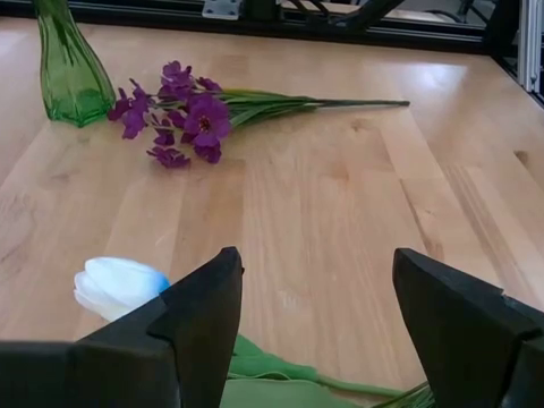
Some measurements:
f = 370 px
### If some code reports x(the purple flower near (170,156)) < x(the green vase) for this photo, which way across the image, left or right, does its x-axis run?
Left.

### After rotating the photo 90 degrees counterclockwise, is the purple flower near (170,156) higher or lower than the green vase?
Higher.

